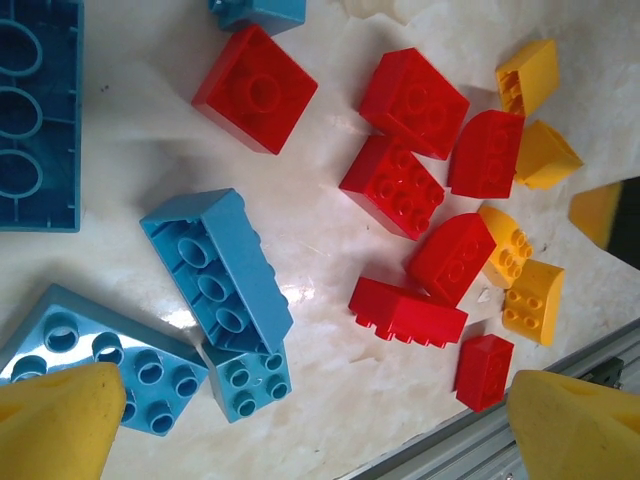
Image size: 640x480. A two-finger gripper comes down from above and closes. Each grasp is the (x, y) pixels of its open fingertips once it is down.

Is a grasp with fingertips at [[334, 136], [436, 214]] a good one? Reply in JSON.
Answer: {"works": true}

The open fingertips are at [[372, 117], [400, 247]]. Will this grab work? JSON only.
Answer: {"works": false, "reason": "finger_hits_object"}

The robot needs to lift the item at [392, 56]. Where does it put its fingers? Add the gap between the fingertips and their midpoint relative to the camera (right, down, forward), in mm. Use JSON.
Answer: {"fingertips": [[338, 59], [443, 164]], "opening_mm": 89, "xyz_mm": [42, -62, 195]}

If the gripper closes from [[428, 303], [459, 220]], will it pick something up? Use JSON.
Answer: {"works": false, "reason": "finger_hits_object"}

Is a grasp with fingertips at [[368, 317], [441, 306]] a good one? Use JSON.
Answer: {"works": false, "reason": "finger_hits_object"}

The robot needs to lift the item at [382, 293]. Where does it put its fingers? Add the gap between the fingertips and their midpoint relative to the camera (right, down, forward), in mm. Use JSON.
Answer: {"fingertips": [[383, 347], [413, 271]], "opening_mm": 48, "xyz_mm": [49, 38, 229]}

